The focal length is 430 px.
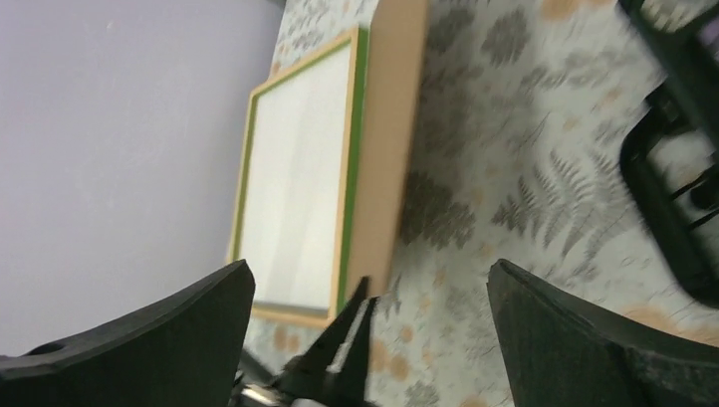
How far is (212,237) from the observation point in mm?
902

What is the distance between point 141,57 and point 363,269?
0.633 metres

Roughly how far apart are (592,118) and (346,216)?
31.6 cm

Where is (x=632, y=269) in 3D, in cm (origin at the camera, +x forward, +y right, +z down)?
(32.4, 21.2, 5.1)

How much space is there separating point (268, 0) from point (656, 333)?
97.9cm

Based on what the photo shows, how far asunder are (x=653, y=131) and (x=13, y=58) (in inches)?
33.19

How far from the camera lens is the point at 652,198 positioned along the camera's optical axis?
30.4 centimetres

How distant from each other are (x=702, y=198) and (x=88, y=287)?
0.879m

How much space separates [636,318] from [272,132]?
0.658 meters

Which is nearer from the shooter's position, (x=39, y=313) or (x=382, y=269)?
(x=382, y=269)

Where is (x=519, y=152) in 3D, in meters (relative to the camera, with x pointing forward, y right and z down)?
(0.417, 0.156, -0.050)

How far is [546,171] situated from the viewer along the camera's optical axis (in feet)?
1.290

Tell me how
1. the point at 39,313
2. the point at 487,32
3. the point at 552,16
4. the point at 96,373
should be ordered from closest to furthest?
the point at 96,373, the point at 552,16, the point at 487,32, the point at 39,313

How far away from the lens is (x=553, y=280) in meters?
0.369

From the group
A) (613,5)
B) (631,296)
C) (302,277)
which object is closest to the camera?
(631,296)

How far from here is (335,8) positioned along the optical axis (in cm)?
72.9

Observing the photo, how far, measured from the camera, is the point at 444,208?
0.474 m

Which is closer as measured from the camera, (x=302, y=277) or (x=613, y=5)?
(x=613, y=5)

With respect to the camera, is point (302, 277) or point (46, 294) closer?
point (302, 277)

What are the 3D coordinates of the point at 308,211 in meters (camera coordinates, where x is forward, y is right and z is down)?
(0.675, -0.079, 0.013)

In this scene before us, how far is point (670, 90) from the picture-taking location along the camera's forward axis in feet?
0.939

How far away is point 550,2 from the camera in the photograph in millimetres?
424

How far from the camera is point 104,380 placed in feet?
0.224
